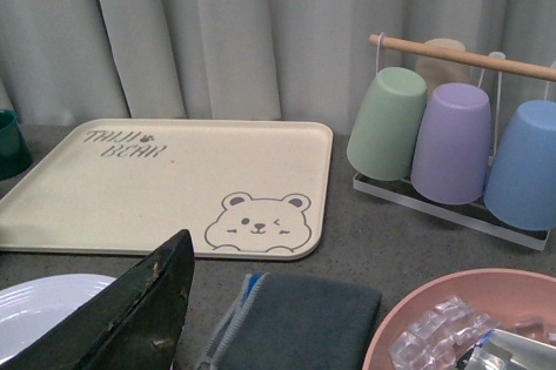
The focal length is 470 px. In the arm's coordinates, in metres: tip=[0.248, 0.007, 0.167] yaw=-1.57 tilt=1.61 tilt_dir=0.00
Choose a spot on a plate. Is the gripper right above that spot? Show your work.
Plate: at (4, 322)
Spot straight below the gripper: below the image
Gap right in the image: about -0.296 m
Gap up in the image: about 0.193 m
Image right, in the arm's axes = (cos(yaw), sin(yaw)) = (cos(-1.57), sin(-1.57)) = (0.001, -1.000)
Image up, in the arm's axes = (-sin(yaw), cos(yaw)) = (1.000, 0.001)
Move = gap right * image right + gap up * image up = -0.296 * (0.001, -1.000) + 0.193 * (1.000, 0.001) = (0.193, 0.296) m
Target = tip + move = (0.248, 0.007) + (0.193, 0.296) = (0.441, 0.303) m
Length of the move = sqrt(0.193^2 + 0.296^2) = 0.353 m
Lined up (within 0.02 m)? 0.353 >= 0.02, so no
